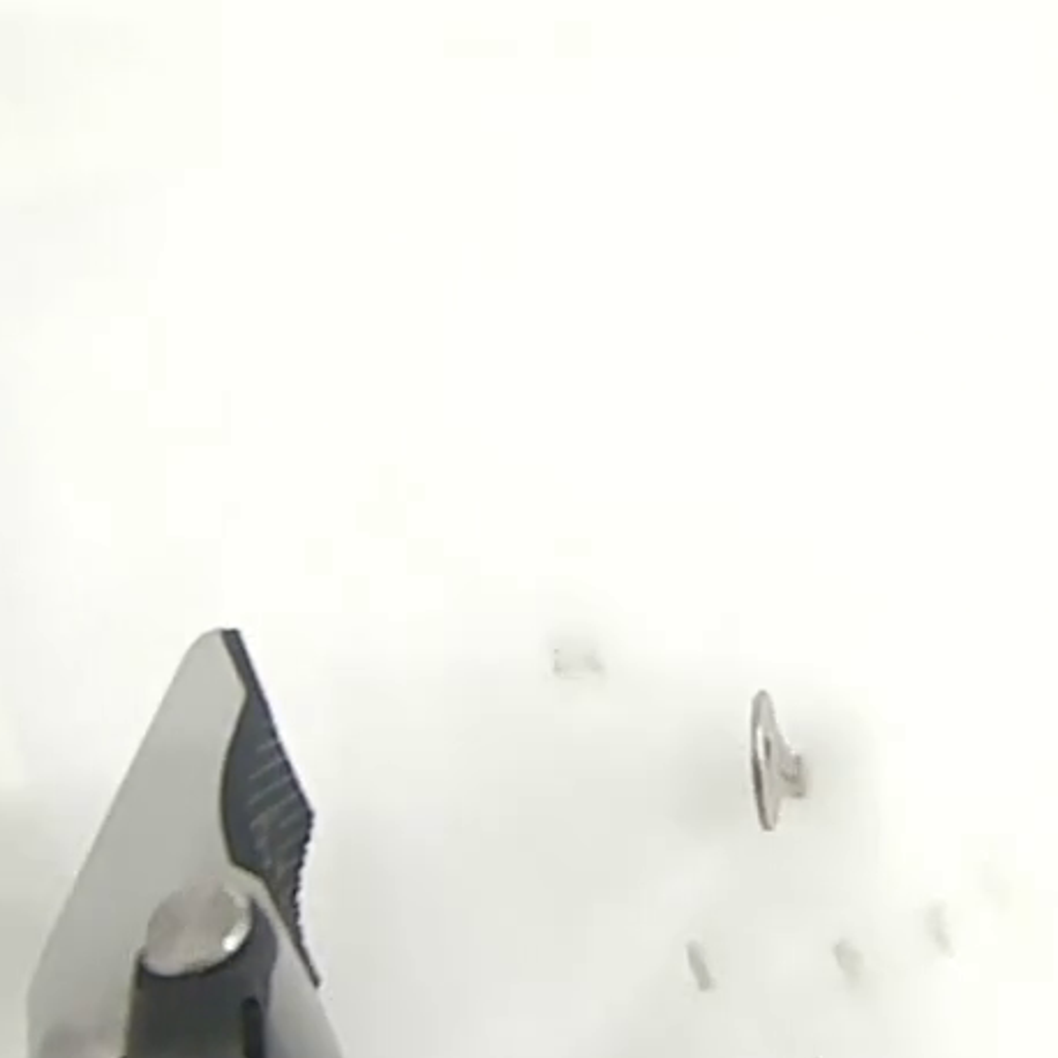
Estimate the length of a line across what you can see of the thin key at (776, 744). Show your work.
Physical size ≈ 1.9 cm
Edge pixels: (773, 700), (782, 817)
Size in the image = √((782 - 773)² + (817 - 700)²) = 117 px
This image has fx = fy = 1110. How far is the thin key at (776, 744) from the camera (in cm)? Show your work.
Distance from the camera = focal length · physical size / size in the image = 1110 · 1.9 / 117 = 18.0 cm
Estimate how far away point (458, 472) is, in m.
0.176
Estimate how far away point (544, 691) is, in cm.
17.3
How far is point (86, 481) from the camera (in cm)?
16.1
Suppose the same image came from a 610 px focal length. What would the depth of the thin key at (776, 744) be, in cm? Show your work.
Distance from the camera = focal length · physical size / size in the image = 610 · 1.9 / 117 = 9.9 cm
